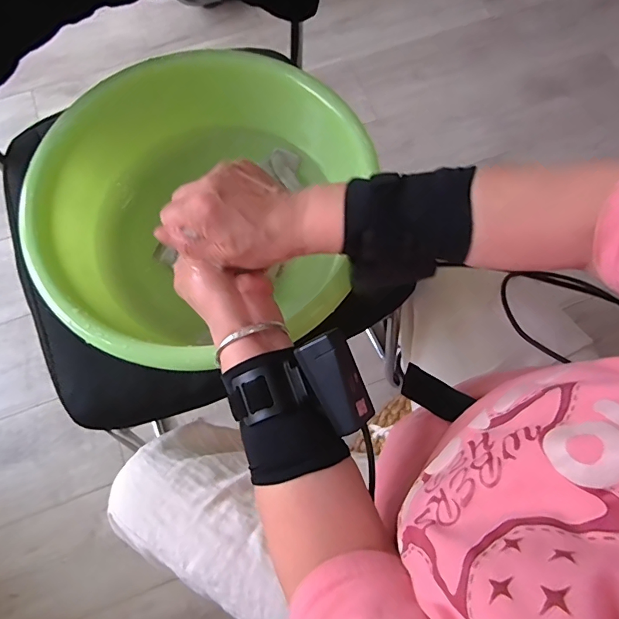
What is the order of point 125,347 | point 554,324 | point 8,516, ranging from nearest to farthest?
1. point 125,347
2. point 554,324
3. point 8,516

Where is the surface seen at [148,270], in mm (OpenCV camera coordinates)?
(-188, -46, 517)

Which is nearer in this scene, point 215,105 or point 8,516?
point 215,105

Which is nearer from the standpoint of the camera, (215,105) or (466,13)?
(215,105)

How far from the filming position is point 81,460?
2.802 feet

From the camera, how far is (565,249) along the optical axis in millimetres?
290

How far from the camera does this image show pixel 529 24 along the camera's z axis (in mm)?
1222

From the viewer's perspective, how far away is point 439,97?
1.109 meters

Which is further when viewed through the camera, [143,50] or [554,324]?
[143,50]

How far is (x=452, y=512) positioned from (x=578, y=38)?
1.437 meters

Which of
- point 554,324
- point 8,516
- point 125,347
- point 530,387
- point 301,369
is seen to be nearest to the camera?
point 530,387

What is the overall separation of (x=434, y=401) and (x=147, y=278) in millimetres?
342

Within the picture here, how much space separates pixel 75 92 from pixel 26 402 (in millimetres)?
798

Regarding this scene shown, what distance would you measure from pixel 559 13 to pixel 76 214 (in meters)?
1.377

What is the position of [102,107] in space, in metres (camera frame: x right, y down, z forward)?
(-0.219, -0.213, 0.466)

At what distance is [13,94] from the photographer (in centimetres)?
112.0

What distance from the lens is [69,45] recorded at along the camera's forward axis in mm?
1141

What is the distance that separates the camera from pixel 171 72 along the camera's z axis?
1.565 feet

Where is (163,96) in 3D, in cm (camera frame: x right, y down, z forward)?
(-16.2, -23.6, 48.9)

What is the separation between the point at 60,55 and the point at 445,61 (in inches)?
39.18

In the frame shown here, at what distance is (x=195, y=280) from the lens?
345 mm

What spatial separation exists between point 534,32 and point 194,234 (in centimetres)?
135.2

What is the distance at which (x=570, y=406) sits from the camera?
0.236 m
